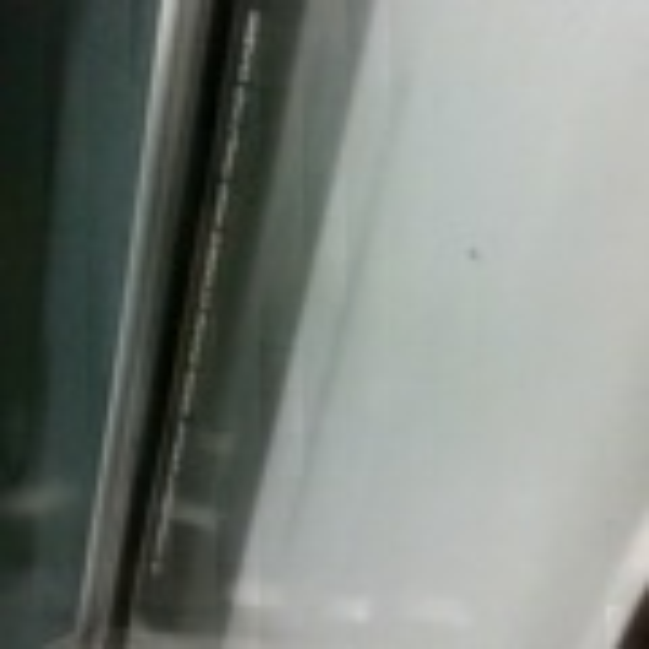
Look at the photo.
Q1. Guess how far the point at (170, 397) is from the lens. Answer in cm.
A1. Somewhere near 23.8 cm.

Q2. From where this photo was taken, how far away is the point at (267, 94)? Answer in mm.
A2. About 202 mm from the camera.

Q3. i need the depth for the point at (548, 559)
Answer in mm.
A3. The point at (548, 559) sits about 174 mm away.

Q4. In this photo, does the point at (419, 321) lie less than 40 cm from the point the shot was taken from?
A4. yes

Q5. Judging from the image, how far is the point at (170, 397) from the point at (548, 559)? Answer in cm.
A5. approx 11.8 cm

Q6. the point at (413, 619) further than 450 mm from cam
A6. no

